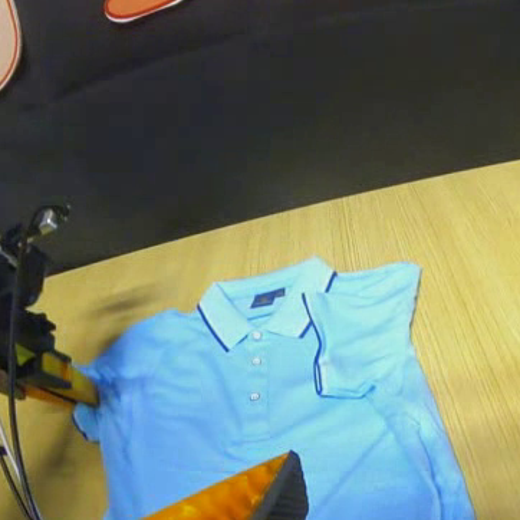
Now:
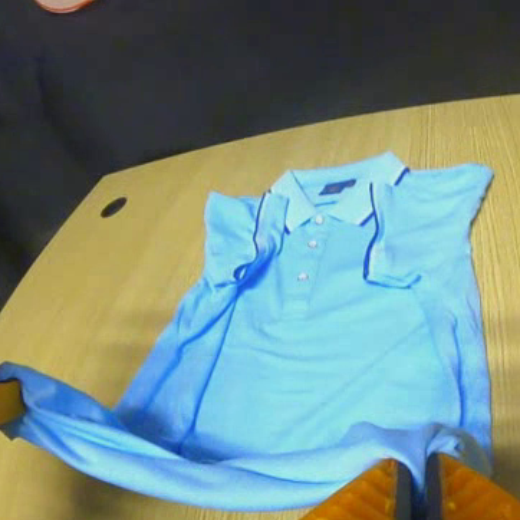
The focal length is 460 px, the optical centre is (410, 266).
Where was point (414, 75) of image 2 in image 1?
[322, 167]
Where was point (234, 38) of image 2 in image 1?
[140, 137]
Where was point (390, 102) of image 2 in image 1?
[299, 196]
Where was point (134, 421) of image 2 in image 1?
out of view
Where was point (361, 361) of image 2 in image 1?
[337, 476]
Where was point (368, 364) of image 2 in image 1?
[345, 478]
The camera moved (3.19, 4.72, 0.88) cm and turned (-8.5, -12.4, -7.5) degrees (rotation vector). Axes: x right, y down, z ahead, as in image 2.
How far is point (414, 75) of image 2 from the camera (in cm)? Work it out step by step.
Same point in image 1: (322, 167)
Lens distortion: too large to triangulate
Depth by eye ≈ 58.1 cm
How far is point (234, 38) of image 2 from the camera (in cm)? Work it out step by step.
Same point in image 1: (140, 137)
Lens distortion: too large to triangulate
Depth by eye ≈ 52.7 cm
